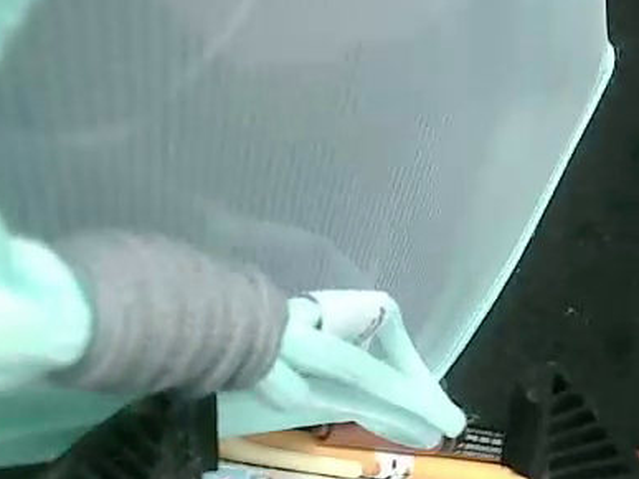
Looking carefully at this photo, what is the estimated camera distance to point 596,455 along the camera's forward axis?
105 mm

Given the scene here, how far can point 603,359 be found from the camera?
27.4cm

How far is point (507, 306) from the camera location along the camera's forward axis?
10.15 inches

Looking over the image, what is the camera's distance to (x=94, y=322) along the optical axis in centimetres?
7.6

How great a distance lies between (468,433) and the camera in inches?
9.67

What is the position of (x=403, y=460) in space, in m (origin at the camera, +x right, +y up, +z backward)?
(0.026, -0.067, -0.228)

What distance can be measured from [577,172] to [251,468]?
0.508 feet

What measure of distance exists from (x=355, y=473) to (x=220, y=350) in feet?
0.457

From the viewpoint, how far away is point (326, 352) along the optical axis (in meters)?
0.112

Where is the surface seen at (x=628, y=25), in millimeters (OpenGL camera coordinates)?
(110, 76, -284)

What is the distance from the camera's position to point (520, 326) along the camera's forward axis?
26.0 cm

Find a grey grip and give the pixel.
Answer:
[167,327]

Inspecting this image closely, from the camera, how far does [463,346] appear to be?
242 millimetres
